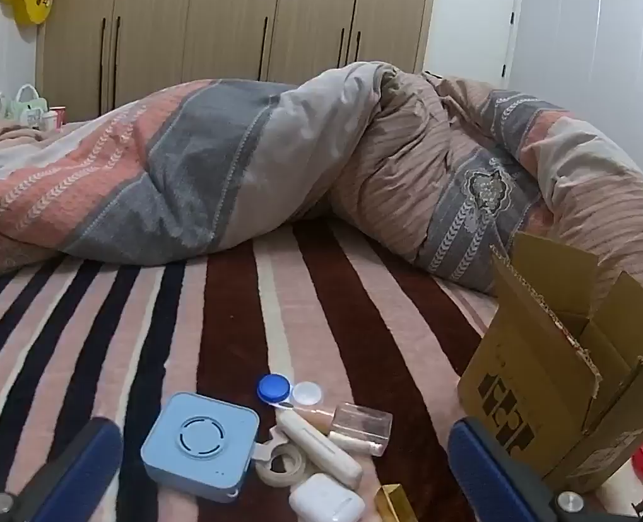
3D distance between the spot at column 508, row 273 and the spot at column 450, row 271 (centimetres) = 35.0
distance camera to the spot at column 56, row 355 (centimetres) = 34.5
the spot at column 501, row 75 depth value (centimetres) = 262.2
